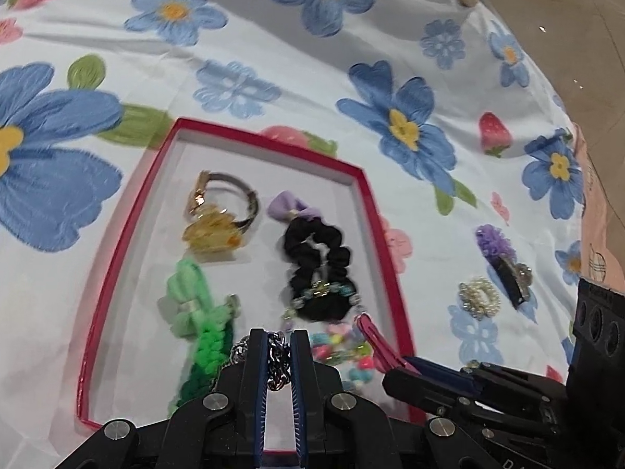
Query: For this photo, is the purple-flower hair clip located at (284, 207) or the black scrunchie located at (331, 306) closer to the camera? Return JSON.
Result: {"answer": "black scrunchie"}
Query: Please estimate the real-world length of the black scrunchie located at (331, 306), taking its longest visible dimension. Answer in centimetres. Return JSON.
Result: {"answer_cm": 8.5}
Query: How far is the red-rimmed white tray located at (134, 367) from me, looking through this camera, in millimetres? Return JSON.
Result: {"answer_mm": 169}
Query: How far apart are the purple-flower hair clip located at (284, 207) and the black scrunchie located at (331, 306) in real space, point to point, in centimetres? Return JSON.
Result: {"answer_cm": 10.3}
